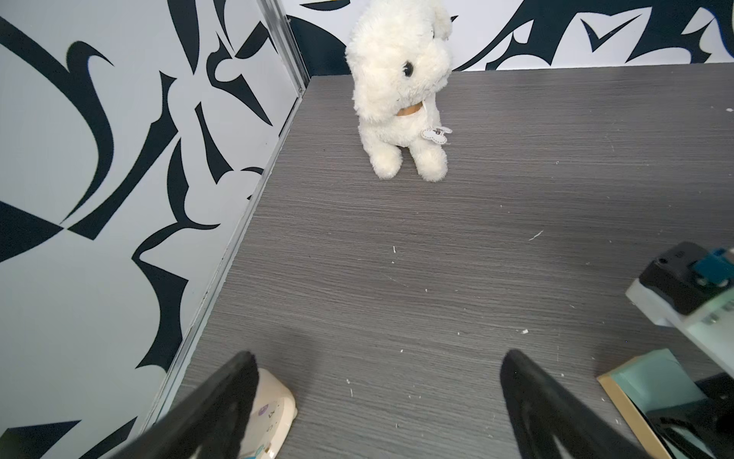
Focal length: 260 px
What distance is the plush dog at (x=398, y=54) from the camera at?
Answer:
25.4 centimetres.
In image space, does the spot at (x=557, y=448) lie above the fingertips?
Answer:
No.
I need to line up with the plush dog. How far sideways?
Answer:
2.5 centimetres to the right.
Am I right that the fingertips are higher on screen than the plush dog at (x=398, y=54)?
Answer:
No.
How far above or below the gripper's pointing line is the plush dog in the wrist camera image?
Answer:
11.0 centimetres up.
